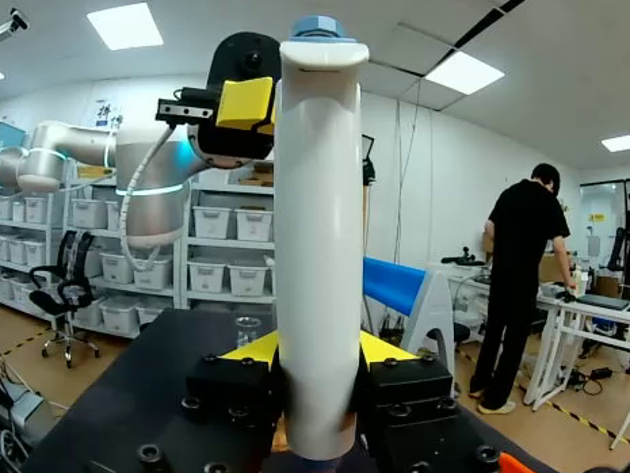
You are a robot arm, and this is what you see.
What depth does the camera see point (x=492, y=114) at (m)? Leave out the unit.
2.81

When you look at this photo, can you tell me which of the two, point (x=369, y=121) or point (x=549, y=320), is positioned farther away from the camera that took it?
point (x=369, y=121)

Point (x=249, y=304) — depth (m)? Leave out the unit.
2.38

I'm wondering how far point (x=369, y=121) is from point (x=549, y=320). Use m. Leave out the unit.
2.53

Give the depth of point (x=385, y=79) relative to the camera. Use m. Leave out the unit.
2.51

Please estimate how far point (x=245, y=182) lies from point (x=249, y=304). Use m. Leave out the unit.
1.03

